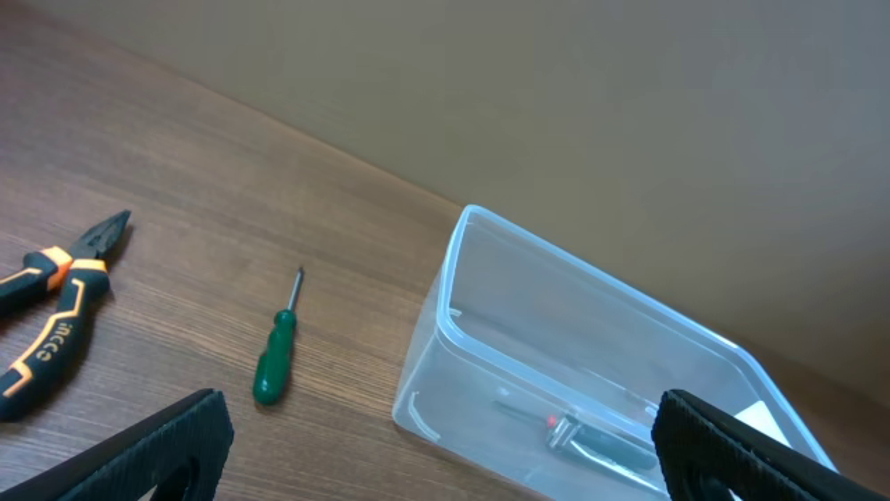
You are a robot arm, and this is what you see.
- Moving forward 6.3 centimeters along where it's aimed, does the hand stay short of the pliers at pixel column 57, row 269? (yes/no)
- Yes.
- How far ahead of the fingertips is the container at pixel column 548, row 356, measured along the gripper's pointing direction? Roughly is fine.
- About 28 centimeters.
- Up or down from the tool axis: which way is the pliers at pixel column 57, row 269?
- In the gripper's own frame, pointing straight at the pliers at pixel column 57, row 269 requires the gripper to move down.
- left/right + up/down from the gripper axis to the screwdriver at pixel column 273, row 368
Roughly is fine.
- It's 10 centimeters to the left and 11 centimeters down.
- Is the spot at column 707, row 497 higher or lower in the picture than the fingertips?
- The spot at column 707, row 497 is lower in the picture.
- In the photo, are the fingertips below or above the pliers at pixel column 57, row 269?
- In the photo, the fingertips are below the pliers at pixel column 57, row 269.
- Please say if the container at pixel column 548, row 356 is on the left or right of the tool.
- Right, judging by the image.
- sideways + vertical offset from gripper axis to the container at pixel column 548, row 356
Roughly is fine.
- The sideways and vertical offset from the gripper's axis to the container at pixel column 548, row 356 is 10 centimeters to the right and 21 centimeters down.
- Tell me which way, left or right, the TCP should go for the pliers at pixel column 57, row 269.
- Left, as far as I can tell.
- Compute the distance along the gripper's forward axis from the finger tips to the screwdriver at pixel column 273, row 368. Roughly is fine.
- Still 14 centimeters.
